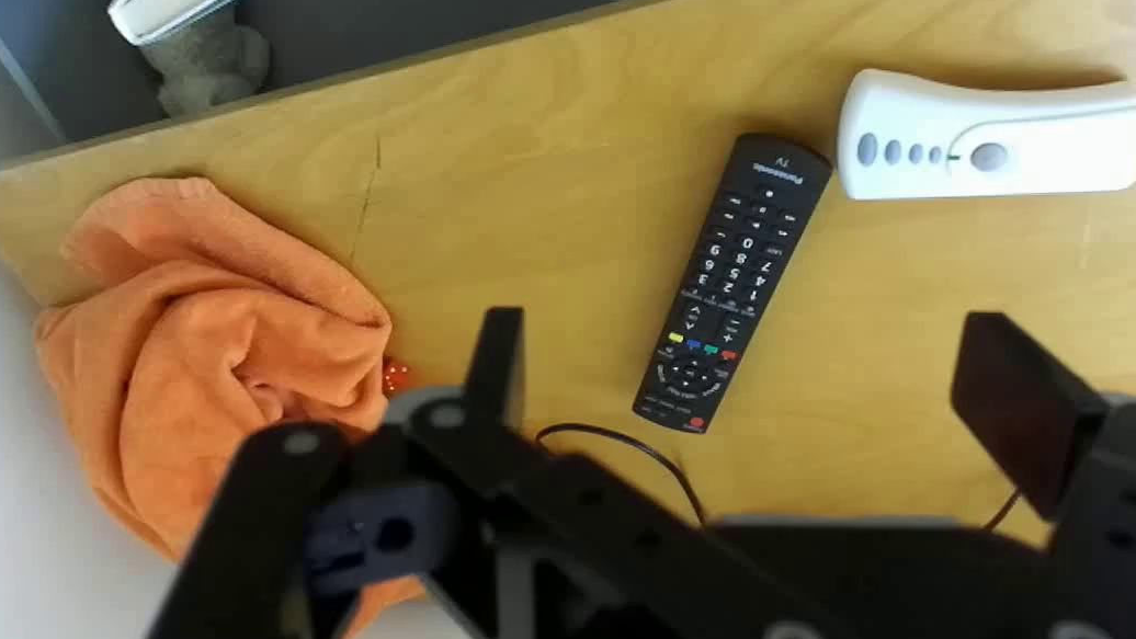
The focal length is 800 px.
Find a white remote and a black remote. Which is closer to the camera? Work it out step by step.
White remote: at (995, 135), depth ≈ 35.4 cm
Black remote: at (731, 284), depth ≈ 43.8 cm
Comparison: 35.4 < 43.8
Closer to the camera: white remote
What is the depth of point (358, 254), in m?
0.52
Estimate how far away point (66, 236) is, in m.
0.56
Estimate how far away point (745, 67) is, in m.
0.39
